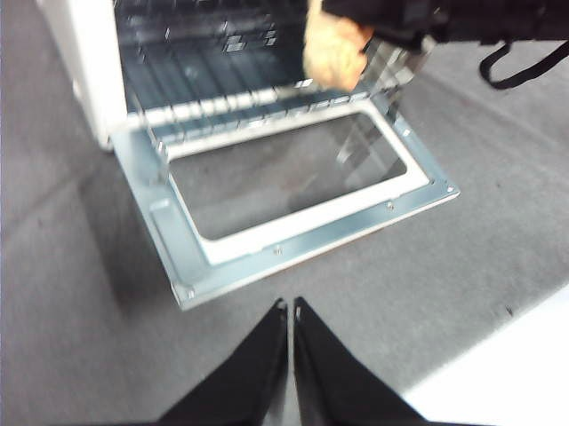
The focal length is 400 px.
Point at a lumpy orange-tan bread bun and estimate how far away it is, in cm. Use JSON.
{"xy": [334, 58], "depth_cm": 28.9}
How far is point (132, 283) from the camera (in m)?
0.323
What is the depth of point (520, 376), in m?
0.373
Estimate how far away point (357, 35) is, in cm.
28.5
